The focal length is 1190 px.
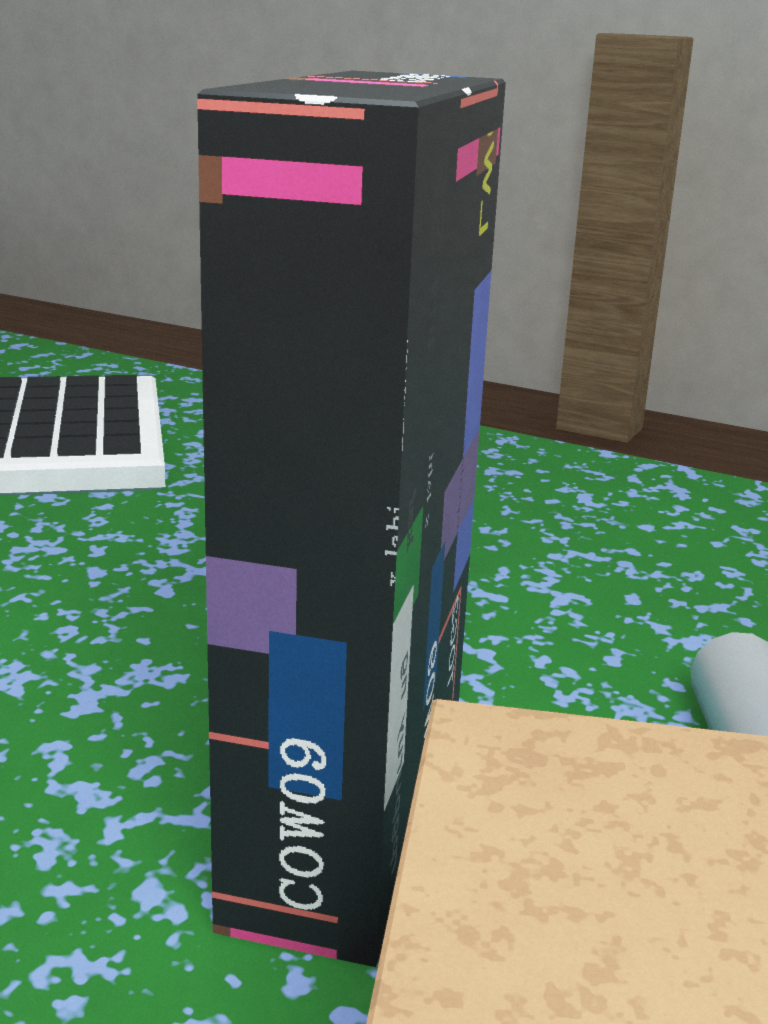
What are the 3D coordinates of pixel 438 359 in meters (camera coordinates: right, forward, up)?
(0.011, 0.239, 0.031)

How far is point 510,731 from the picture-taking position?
204 millimetres

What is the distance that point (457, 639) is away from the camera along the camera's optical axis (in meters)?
0.32

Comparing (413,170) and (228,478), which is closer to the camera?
(413,170)

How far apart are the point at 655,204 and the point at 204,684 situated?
2389 mm

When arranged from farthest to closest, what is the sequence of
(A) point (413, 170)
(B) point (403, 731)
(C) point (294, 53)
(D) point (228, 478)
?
(C) point (294, 53), (B) point (403, 731), (D) point (228, 478), (A) point (413, 170)

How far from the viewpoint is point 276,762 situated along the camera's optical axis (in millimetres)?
247

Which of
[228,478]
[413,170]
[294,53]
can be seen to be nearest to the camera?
[413,170]

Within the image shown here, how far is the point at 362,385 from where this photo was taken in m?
0.21

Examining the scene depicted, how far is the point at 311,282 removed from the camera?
8.15 inches

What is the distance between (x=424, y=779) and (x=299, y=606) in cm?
5.3

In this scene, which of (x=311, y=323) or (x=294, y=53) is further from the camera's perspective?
(x=294, y=53)

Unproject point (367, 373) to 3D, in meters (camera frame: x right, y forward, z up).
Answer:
(-0.003, 0.211, 0.024)

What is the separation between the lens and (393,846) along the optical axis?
263mm

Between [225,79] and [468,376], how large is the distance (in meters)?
3.24

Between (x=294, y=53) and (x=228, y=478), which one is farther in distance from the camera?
(x=294, y=53)

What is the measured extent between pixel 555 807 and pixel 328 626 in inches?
2.54

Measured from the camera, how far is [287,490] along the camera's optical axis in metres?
0.22

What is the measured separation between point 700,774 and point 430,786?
0.147 feet

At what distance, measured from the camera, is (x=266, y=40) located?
3.17m

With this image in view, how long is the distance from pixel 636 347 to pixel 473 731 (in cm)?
256.9

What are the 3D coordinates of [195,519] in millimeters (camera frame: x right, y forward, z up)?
(-77, 486, -3)

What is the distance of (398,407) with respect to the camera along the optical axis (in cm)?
21.2
